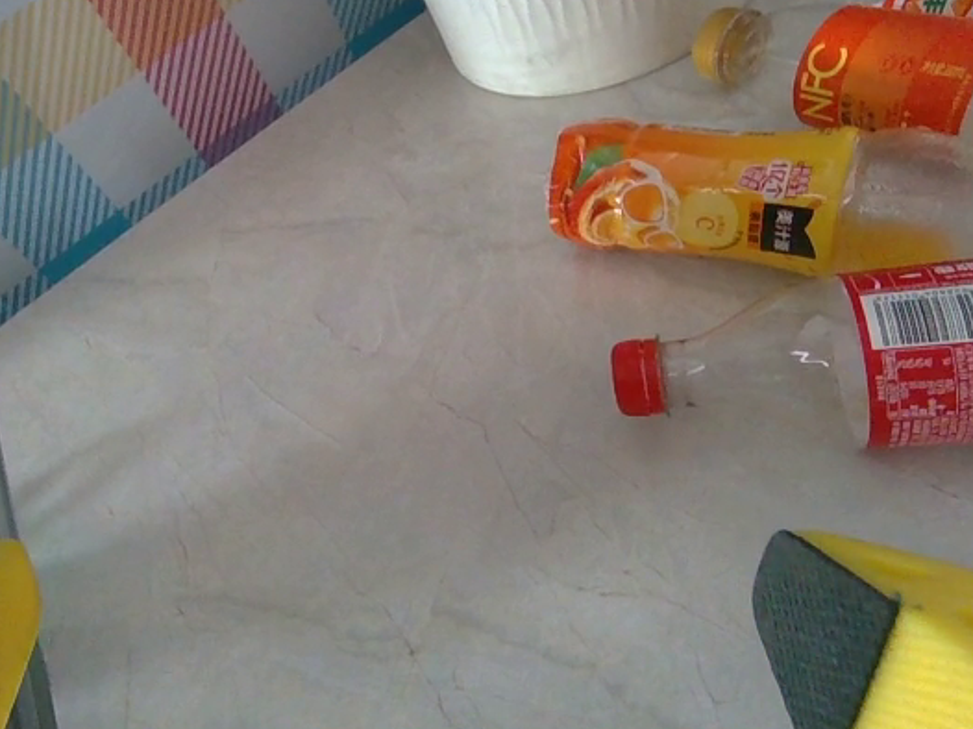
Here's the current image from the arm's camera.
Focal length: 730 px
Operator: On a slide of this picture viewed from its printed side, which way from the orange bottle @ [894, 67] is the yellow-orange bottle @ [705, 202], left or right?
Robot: left
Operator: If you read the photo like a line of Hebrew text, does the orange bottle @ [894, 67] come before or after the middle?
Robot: before
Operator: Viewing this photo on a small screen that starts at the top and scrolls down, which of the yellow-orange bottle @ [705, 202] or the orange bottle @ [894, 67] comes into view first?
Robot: the orange bottle
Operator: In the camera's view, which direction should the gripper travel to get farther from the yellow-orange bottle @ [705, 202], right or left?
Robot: left
